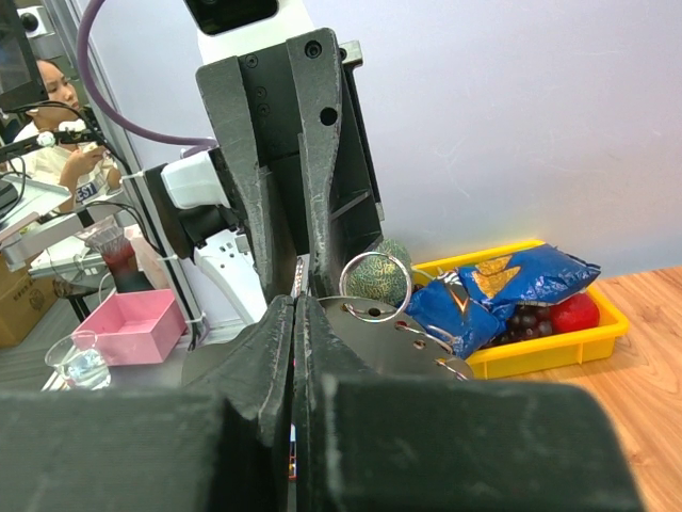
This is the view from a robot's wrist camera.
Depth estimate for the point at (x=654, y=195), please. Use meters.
0.788 m
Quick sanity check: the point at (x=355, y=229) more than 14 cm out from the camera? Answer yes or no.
yes
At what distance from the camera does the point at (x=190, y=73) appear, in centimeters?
64.9 cm
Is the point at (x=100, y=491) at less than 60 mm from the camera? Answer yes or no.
yes
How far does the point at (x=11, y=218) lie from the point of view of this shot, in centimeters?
48.4 cm
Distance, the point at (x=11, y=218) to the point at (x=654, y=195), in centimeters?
93.4 cm
